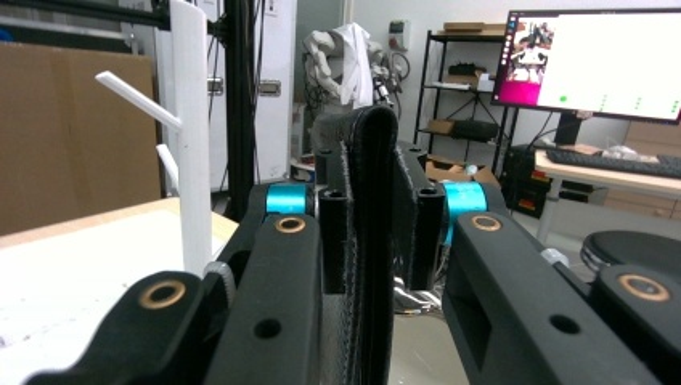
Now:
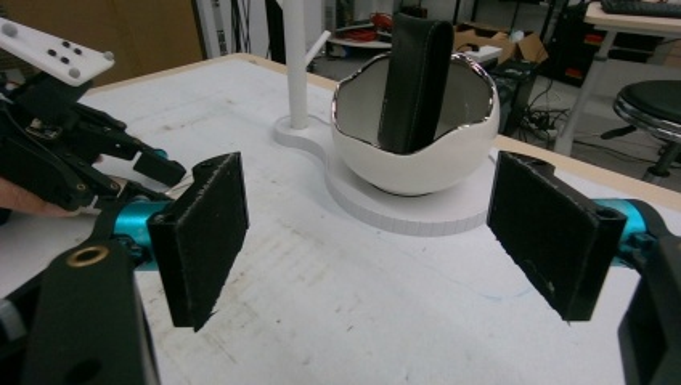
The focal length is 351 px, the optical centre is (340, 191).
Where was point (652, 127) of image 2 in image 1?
hidden
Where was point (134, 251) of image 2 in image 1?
on the gripper
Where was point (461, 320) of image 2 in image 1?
out of view
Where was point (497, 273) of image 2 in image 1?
out of view
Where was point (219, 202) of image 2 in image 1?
on the gripper
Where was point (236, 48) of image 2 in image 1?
hidden
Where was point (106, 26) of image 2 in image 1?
[57, 146]
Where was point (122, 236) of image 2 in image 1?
on the gripper
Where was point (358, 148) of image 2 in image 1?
out of view
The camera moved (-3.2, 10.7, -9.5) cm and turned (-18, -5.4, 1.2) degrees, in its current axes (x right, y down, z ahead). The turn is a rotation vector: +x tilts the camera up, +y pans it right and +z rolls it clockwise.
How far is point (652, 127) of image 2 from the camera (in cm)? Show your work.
Match in image 1: hidden, so can't triangulate
Depth: about 80.2 cm
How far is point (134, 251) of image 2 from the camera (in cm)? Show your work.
Match in image 1: it moves with the camera, so can't triangulate
Depth: about 7.7 cm
